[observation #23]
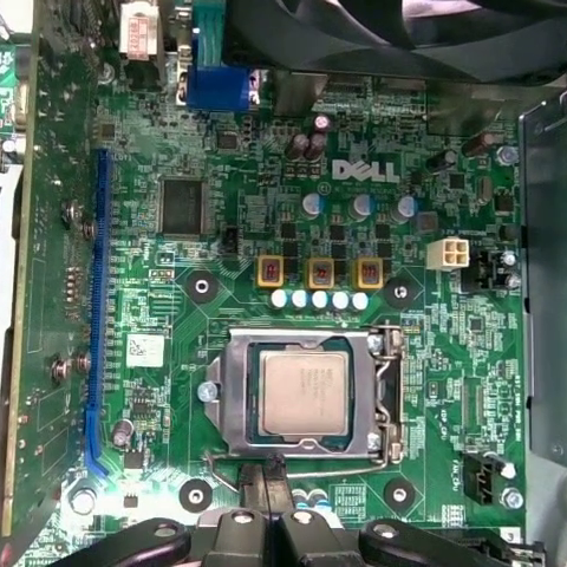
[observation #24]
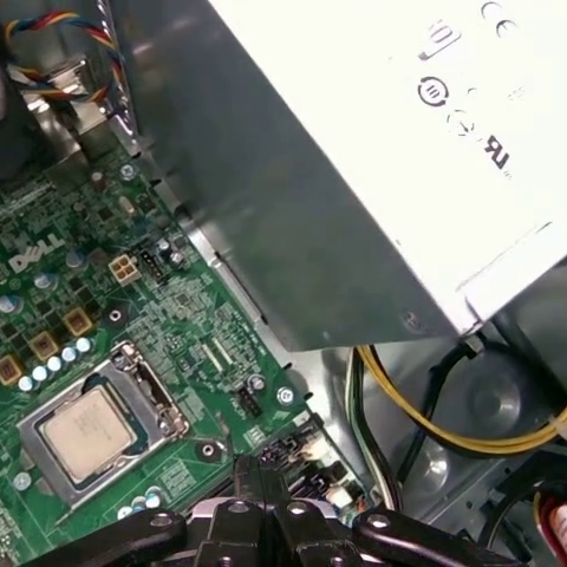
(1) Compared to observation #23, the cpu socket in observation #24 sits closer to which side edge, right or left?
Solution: Left.
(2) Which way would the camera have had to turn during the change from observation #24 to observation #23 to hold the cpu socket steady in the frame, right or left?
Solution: Right.
